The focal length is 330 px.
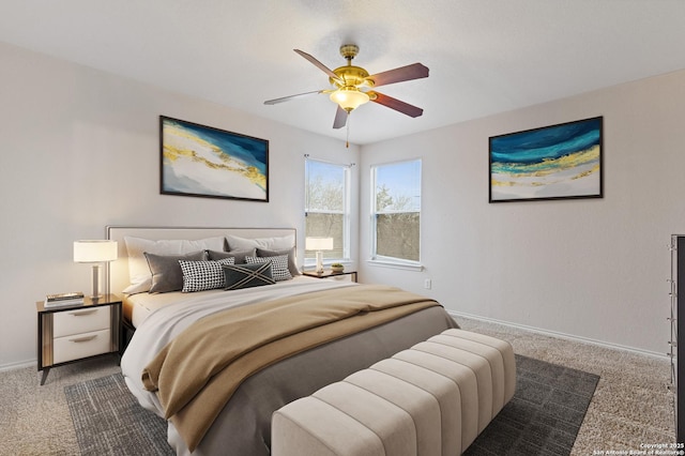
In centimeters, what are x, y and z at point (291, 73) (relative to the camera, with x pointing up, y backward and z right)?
(142, -306, -47)

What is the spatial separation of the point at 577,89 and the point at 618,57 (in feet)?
2.09

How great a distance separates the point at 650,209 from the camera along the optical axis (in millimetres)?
3135

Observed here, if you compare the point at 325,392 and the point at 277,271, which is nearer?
the point at 325,392

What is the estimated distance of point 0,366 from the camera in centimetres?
269

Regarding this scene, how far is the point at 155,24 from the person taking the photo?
2.38m

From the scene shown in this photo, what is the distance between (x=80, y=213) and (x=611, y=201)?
16.6 ft

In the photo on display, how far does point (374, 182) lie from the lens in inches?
217

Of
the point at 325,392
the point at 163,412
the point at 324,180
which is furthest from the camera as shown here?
the point at 324,180

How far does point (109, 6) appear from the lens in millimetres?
2205

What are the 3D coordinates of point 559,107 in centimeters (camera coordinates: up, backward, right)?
(132, -364, 237)

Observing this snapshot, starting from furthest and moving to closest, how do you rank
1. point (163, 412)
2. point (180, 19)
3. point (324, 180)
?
point (324, 180)
point (180, 19)
point (163, 412)

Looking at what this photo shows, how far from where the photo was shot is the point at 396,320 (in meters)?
2.29

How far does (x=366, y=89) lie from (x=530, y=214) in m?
2.37

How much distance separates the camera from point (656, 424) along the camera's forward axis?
202 centimetres

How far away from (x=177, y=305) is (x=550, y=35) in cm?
334

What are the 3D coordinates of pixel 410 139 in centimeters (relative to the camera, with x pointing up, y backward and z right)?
(132, -500, 102)

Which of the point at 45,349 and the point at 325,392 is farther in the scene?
the point at 45,349

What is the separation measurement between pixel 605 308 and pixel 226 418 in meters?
3.71

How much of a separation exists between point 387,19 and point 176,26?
152 cm

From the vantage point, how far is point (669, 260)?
9.98ft

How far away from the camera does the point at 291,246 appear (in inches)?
169

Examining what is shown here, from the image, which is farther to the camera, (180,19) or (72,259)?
(72,259)
